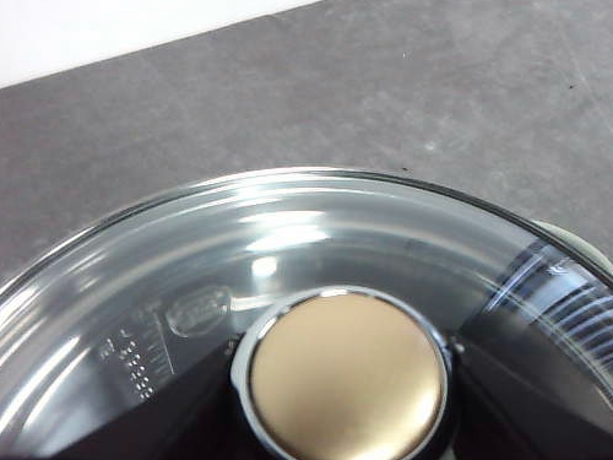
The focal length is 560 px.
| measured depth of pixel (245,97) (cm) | 52.6 |
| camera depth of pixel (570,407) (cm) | 15.0 |
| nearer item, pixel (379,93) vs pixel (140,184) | pixel (140,184) |
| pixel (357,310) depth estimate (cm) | 10.8 |
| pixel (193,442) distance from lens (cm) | 9.2 |
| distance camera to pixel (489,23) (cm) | 62.9 |
